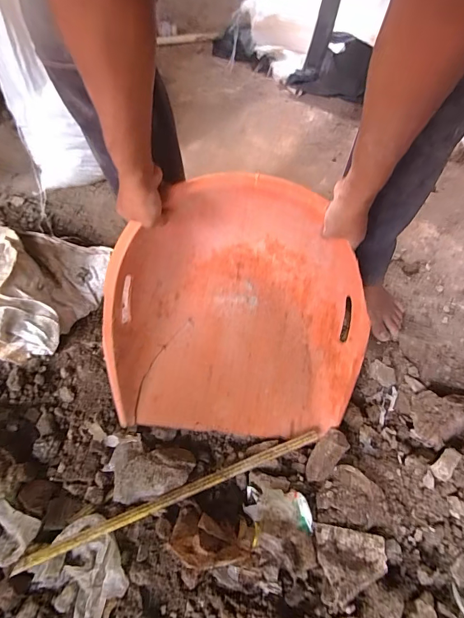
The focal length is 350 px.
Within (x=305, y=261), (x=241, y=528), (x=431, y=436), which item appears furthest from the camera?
(x=305, y=261)

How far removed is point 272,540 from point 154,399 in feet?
0.910

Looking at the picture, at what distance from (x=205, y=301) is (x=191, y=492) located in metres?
0.334

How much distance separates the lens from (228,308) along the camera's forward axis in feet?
2.250

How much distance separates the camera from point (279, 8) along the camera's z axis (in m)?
1.258

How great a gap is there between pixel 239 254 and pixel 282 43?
104.2cm

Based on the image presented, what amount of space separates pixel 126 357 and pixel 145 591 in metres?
0.325

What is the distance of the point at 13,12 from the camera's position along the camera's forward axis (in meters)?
0.633

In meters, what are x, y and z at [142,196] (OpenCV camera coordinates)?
(-0.128, -0.161, 0.507)

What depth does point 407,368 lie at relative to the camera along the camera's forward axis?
66.4 centimetres

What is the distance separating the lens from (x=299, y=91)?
1.237 m

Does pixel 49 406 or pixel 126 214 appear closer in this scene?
pixel 126 214

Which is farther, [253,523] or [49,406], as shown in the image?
[49,406]

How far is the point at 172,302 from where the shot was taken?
0.674 meters

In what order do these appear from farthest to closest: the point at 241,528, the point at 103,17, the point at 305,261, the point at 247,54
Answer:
the point at 247,54, the point at 305,261, the point at 241,528, the point at 103,17

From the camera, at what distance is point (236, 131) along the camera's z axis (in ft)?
3.793

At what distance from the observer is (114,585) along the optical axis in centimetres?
44.2

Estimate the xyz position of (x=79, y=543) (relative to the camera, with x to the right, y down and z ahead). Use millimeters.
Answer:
(-203, 312, 472)

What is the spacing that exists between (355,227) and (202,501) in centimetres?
47.4

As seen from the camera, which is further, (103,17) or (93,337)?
(93,337)

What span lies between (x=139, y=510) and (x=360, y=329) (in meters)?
0.432

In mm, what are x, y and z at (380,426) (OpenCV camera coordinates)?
(247, 195, 589)

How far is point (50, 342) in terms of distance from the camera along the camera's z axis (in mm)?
635
